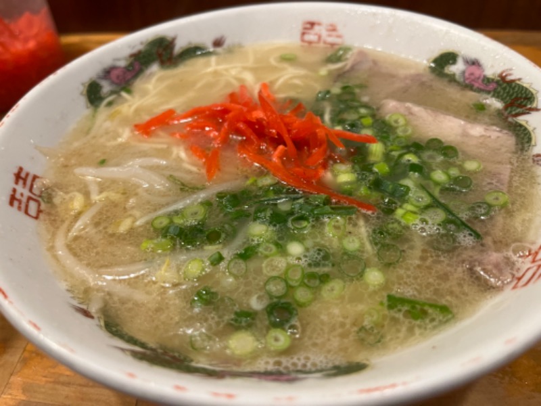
### What's the camera's distance to the cloudy white broth in cm?
26.3cm.

### What's the camera's distance to the chopped green onion at (418,308) in cm?
23.1cm.

### Measure the chopped green onion at (418,308) for me, longest side. Report lengths in cm.
2.2cm.

### How much jaw opening does the chopped green onion at (418,308) require in cm?
0.6cm.

